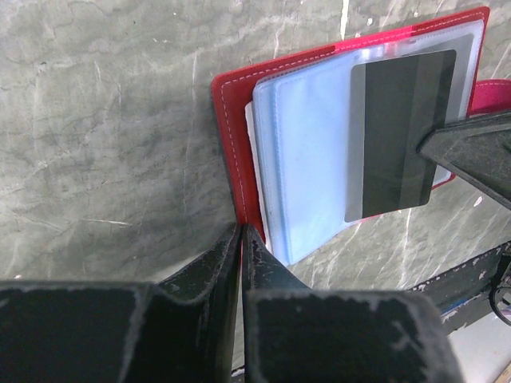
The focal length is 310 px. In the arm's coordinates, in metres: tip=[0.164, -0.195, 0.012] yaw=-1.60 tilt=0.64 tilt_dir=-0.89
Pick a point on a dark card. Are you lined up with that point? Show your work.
Dark card: at (407, 88)
Spot straight below the gripper: (250, 225)
Offset right in the image ≈ 0.076 m
Offset up in the image ≈ 0.061 m
Image right, in the arm's axes = (cos(yaw), sin(yaw)) = (cos(-1.60), sin(-1.60)) = (-0.029, -1.000)
Image up, in the arm's axes = (-sin(yaw), cos(yaw)) = (1.000, -0.029)
Move = offset right · image right + offset up · image up = 0.076 · (-0.029, -1.000) + 0.061 · (1.000, -0.029) = (0.059, -0.078) m
Goal = tip + move = (0.164, -0.195) + (0.059, -0.078) = (0.223, -0.273) m
Distance to move = √(0.059² + (-0.078)²) = 0.098 m
Lined up (within 0.02 m)? 0.098 ≥ 0.02, so no
